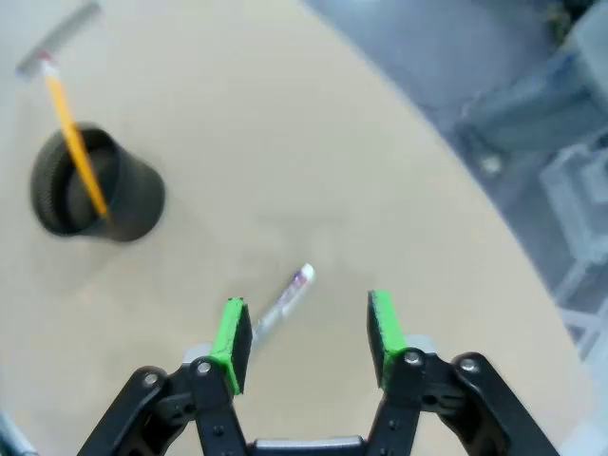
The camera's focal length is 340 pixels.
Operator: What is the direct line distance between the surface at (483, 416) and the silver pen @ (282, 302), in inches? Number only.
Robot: 9.1
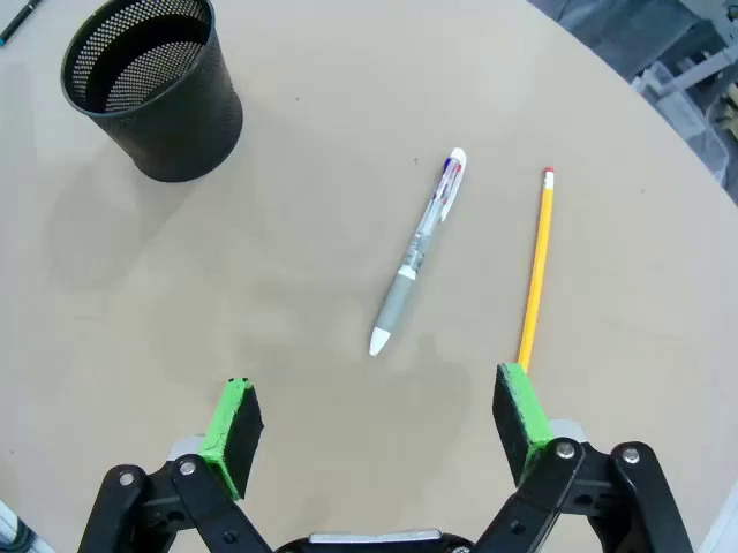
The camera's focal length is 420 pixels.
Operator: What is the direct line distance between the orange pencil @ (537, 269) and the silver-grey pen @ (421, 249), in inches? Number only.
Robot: 3.2
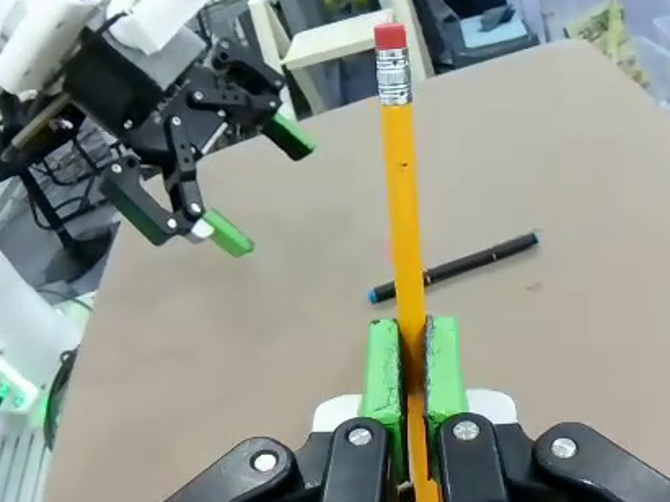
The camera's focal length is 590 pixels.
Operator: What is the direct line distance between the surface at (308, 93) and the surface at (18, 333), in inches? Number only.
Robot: 40.9
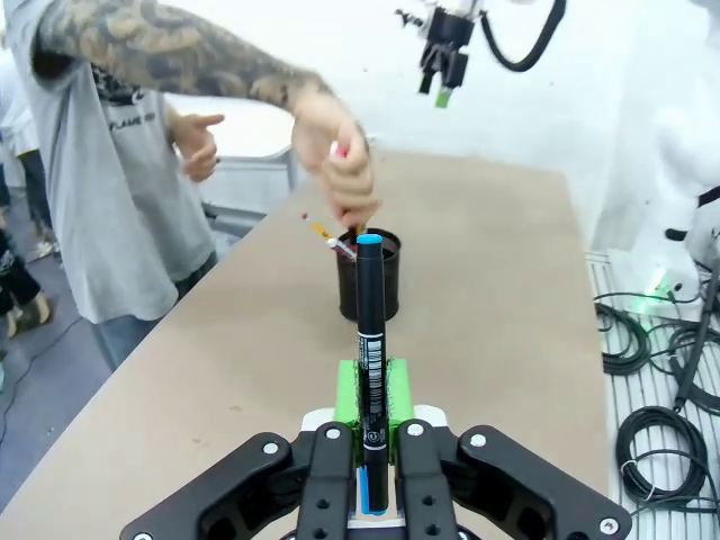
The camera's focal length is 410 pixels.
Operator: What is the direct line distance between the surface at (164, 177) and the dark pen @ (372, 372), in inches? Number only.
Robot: 23.2
